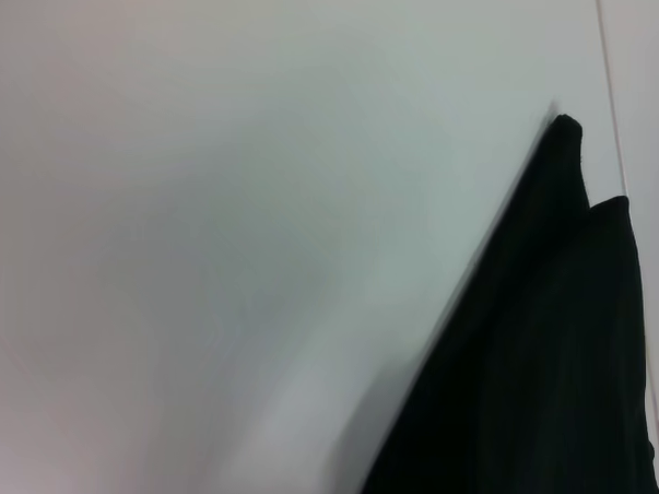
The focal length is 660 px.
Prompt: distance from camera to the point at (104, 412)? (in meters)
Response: 0.123 m

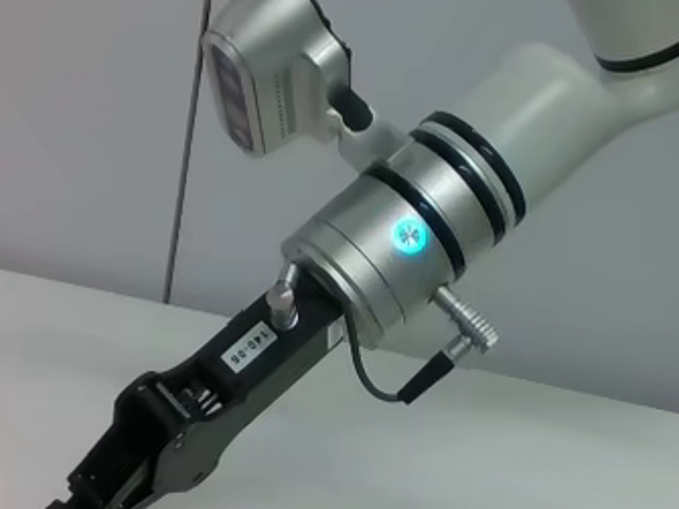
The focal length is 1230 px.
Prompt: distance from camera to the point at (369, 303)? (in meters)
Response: 0.446 m

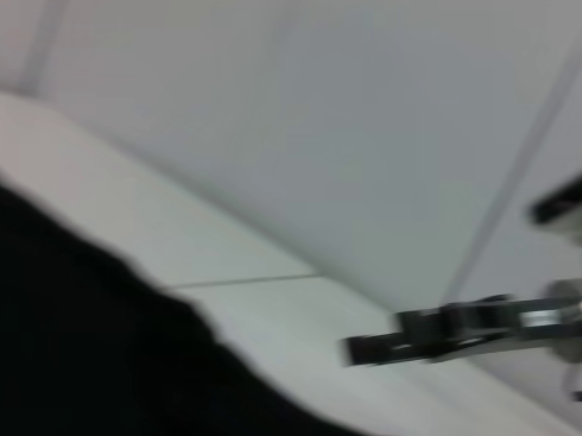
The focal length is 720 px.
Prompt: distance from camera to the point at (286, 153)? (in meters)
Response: 1.027 m

